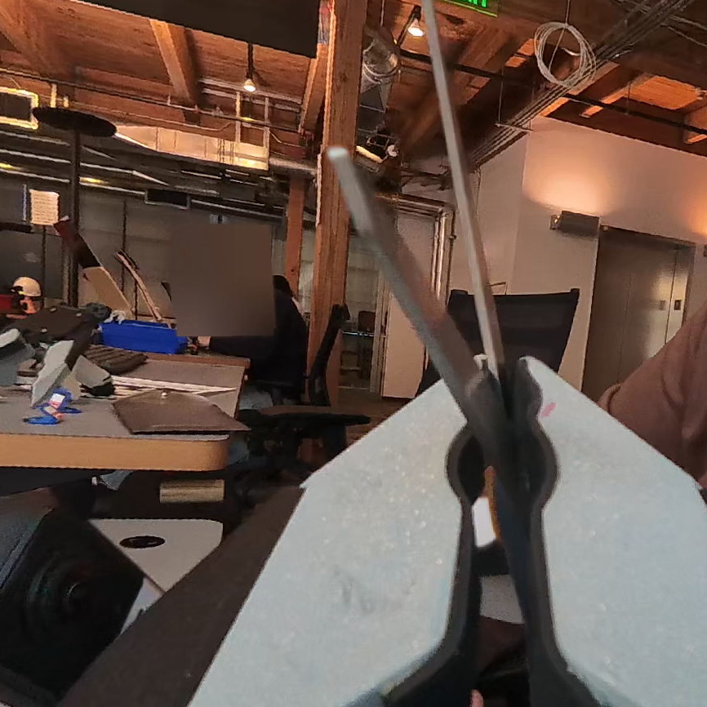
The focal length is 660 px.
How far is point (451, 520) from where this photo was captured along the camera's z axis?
0.087 meters

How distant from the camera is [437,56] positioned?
32.7 centimetres

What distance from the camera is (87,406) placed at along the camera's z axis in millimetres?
866

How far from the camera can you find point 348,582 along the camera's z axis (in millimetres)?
80

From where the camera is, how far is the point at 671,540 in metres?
0.077

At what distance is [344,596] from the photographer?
0.255ft

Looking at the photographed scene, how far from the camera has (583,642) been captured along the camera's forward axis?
2.58 inches

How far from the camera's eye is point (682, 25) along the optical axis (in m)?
4.130
